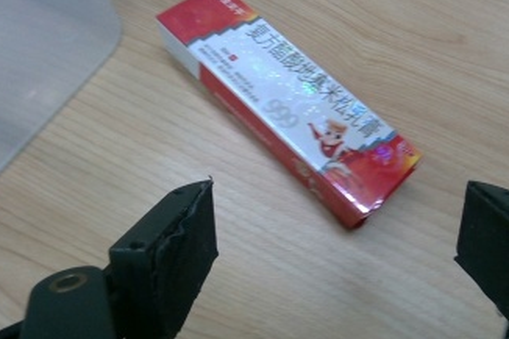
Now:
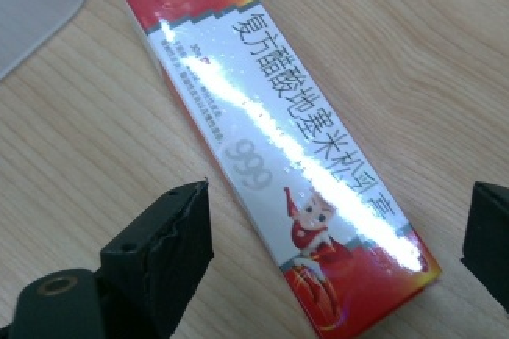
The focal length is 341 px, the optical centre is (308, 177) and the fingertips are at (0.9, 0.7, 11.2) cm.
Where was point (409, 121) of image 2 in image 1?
[374, 84]
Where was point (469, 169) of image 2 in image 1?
[421, 108]
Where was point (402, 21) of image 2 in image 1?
[351, 24]
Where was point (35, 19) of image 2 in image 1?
[83, 58]
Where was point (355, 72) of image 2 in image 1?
[329, 60]
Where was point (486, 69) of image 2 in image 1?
[414, 46]
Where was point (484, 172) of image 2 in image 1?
[431, 108]
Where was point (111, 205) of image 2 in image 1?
[173, 176]
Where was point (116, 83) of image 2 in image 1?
[157, 92]
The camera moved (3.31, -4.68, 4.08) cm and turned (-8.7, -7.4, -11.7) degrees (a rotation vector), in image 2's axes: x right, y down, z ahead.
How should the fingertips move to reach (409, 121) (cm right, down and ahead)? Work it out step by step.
Same point in image 1: (374, 84)
Lens distortion: small
Corrected for the turn = (374, 84) rotated by (8.7, 7.4, 11.7) degrees = (451, 43)
Disparity in y = 43 - 121 = -78 px
Pixels from centre = 43 - 177 = -134 px
Depth = (focal length × move down - pixels from centre × move ahead) / disparity = (341 × (-4.68) - (-134) × 4.08) / (-78) = (-1595.88 - (-546.72)) / (-78) = -1049.16 / (-78) = 13.5 cm
Right of the camera = (x - centre x) × depth / focal length = (409 - 308) × 13.5 / 341 = 4.0 cm
Down from the camera = (y - centre y) × depth / focal length = (121 - 177) × 13.5 / 341 = -2.2 cm
Offset = (right, down, depth) - fingertips = (4.0, -2.2, 13.5) - (0.9, 0.7, 11.2) = (3.1, -2.9, 2.3) cm
Is that point where the fingertips would close? no
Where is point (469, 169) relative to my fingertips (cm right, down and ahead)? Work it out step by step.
Same point in image 1: (421, 108)
Lens distortion: small
Corrected for the turn = (421, 108) rotated by (8.7, 7.4, 11.7) degrees = (497, 79)
Disparity in y = 79 - 169 = -90 px
Pixels from centre = 79 - 177 = -98 px
Depth = (focal length × move down - pixels from centre × move ahead) / disparity = (341 × (-4.68) - (-98) × 4.08) / (-90) = (-1595.88 - (-399.84)) / (-90) = -1196.04 / (-90) = 13.3 cm
Right of the camera = (x - centre x) × depth / focal length = (469 - 308) × 13.3 / 341 = 6.3 cm
Down from the camera = (y - centre y) × depth / focal length = (169 - 177) × 13.3 / 341 = -0.3 cm
Offset = (right, down, depth) - fingertips = (6.3, -0.3, 13.3) - (0.9, 0.7, 11.2) = (5.4, -1.0, 2.1) cm
Is that point where the fingertips would close? no
